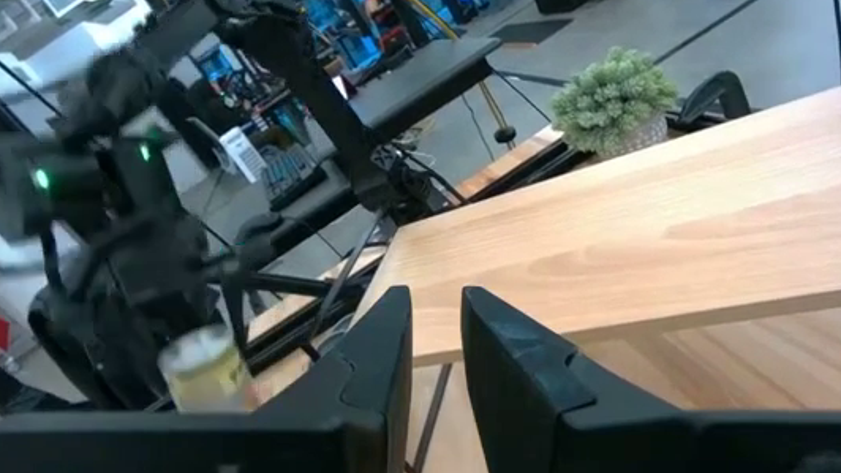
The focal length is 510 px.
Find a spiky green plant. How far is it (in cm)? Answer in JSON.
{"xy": [620, 94], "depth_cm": 62.9}
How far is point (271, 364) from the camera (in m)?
0.768
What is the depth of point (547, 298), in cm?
34.6
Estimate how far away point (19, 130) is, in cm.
60.4
